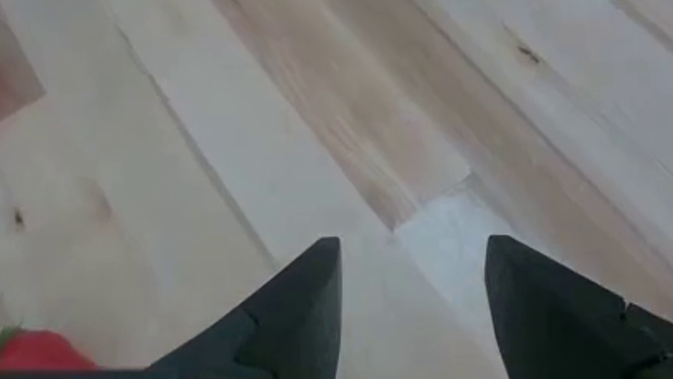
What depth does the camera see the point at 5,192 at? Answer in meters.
0.235 meters.

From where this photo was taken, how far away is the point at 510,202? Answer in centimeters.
21.7 centimeters.

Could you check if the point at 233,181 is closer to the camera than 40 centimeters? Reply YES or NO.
YES.

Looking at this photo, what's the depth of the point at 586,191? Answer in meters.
Close to 0.216 meters.

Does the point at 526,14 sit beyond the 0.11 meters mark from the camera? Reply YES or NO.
YES.

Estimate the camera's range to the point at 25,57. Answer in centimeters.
Approximately 26.0 centimeters.

